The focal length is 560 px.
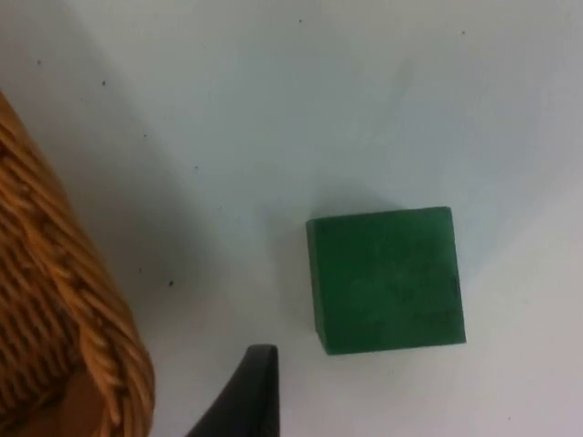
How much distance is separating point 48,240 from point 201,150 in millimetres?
86

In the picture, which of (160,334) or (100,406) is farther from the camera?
(160,334)

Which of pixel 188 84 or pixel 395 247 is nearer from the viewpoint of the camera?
pixel 395 247

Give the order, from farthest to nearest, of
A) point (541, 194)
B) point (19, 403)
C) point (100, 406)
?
point (541, 194) > point (19, 403) > point (100, 406)

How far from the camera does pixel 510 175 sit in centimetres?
24.8

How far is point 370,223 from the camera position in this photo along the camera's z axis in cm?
19.6

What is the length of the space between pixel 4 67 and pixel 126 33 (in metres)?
0.054

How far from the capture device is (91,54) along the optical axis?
9.73 inches

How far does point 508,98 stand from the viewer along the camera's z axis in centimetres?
25.0

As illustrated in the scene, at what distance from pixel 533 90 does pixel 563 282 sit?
85mm

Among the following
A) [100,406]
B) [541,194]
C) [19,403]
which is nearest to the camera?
[100,406]

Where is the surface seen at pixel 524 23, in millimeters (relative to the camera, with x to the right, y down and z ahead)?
(104, -87, 252)

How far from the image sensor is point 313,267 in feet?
0.708

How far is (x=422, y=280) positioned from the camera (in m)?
0.195

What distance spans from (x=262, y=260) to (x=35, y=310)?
9.3 cm

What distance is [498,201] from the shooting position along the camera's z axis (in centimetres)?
24.7

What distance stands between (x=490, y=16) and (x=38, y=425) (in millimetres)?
252

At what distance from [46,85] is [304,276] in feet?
0.454

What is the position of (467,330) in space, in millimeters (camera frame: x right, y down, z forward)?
(76, 49, 243)

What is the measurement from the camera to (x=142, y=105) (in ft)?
0.808

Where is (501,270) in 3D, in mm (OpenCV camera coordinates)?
(91, 23, 245)

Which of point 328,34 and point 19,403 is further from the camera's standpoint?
point 328,34

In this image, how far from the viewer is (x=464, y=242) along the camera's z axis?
0.805 ft
